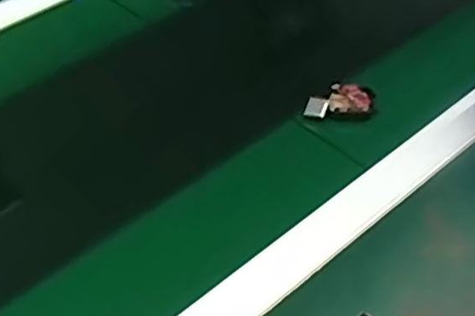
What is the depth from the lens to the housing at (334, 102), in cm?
59.4
